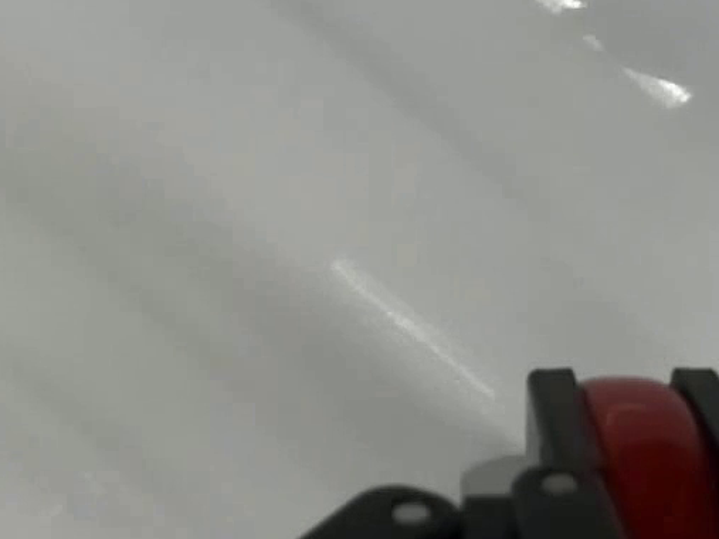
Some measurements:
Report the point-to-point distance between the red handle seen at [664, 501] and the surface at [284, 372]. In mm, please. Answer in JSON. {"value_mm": 171}
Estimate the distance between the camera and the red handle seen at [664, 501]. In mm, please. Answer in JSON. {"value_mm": 134}
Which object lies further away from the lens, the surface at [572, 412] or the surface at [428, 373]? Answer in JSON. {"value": "surface at [428, 373]"}
